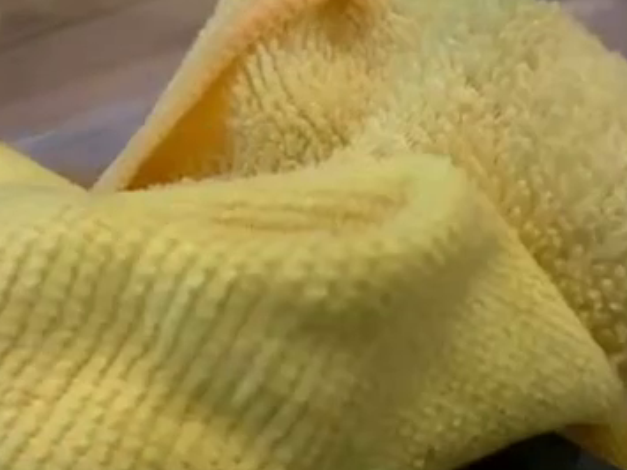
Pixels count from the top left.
Q1. How far left or right should I steer the arm to line up with the bright yellow fluffy microfiber towel @ (301,281)? Give it in cm. Answer in a sentence.
A1. Laterally, the bright yellow fluffy microfiber towel @ (301,281) lies away from the gripper tips by 1.2 centimeters left.

Q2. Find the gripper-frame vertical offset from the pointing axis to the bright yellow fluffy microfiber towel @ (301,281). Give it in cm. Answer in a sentence.
A2. In the gripper's frame, the bright yellow fluffy microfiber towel @ (301,281) sits relative to its pointing line, up or down, at 3.8 centimeters up.

Q3. How far does the camera sit from the bright yellow fluffy microfiber towel @ (301,281)? Give it in cm. Answer in a sentence.
A3. Measured from the camera, the bright yellow fluffy microfiber towel @ (301,281) is 5.8 centimeters away.

